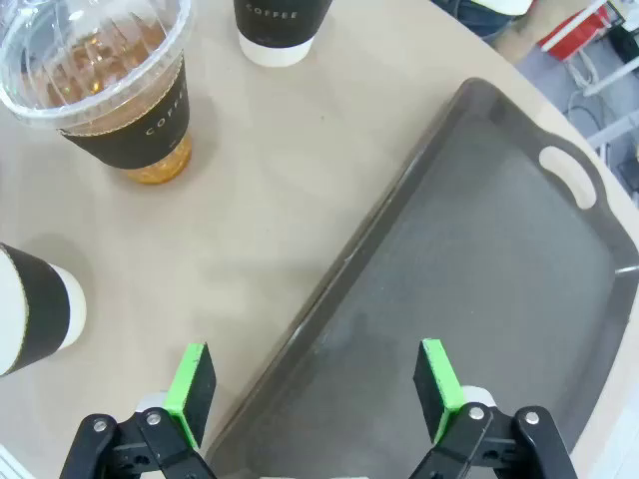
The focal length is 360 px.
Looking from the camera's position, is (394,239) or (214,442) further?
(394,239)

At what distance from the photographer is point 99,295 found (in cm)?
22.2

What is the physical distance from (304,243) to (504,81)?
0.268 meters

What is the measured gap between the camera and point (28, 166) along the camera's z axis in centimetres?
22.1

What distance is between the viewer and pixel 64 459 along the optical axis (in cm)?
19.8

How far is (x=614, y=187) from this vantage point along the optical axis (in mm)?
326

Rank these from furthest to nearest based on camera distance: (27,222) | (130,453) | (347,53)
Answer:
(347,53) > (27,222) > (130,453)

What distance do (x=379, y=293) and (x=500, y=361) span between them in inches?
4.92

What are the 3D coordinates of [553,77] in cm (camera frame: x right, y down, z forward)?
(128.7, -94.6, 153.6)

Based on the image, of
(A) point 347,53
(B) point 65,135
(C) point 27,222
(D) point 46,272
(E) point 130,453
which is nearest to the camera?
(E) point 130,453

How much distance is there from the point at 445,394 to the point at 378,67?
0.894 feet

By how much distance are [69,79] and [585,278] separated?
1.376 ft

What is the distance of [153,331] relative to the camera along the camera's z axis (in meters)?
0.227

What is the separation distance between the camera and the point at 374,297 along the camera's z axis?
253mm

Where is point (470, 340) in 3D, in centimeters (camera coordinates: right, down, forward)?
(11.9, 7.3, 26.3)

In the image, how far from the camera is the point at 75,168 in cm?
22.9

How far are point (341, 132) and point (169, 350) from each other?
0.204 m

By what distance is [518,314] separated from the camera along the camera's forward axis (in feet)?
0.899

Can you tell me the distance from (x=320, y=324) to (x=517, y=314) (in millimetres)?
171

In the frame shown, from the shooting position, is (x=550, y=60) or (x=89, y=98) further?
(x=550, y=60)

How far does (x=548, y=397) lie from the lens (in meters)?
0.272

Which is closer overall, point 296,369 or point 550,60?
point 296,369

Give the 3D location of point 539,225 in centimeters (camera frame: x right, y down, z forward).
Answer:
(20.2, -2.2, 29.0)
